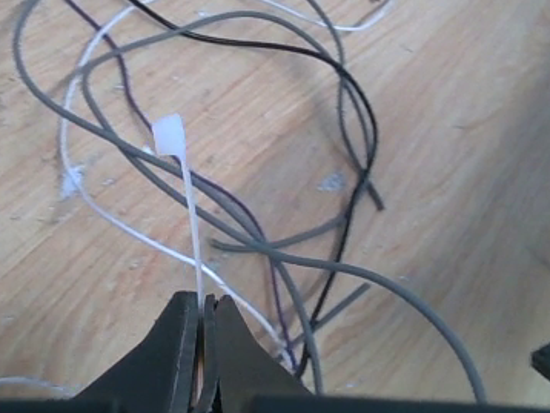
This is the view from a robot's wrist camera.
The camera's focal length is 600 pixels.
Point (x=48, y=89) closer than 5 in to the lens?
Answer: No
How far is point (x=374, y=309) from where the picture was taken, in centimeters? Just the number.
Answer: 25.1
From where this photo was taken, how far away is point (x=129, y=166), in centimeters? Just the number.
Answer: 23.9
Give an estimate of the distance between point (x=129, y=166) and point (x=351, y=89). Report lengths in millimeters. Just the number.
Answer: 128
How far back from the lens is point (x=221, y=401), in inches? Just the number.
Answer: 3.1
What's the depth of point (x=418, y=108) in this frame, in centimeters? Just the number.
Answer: 32.9
